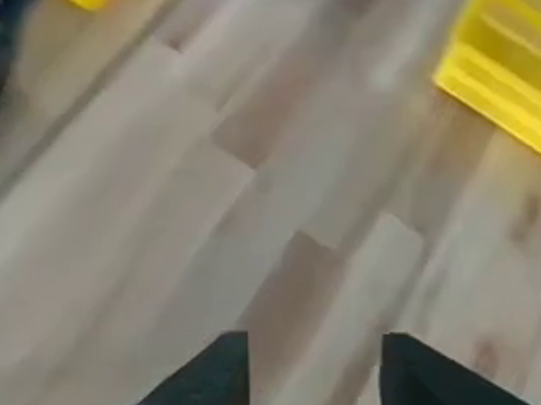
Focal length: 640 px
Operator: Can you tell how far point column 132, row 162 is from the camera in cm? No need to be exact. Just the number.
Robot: 41
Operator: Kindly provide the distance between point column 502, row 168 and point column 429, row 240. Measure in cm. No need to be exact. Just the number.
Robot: 9
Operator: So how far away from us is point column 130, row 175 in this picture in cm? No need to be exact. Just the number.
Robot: 41
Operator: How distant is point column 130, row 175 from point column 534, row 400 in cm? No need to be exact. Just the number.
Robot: 30
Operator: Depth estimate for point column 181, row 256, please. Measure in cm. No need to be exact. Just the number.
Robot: 40
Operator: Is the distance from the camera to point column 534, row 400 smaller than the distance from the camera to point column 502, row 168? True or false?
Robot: true
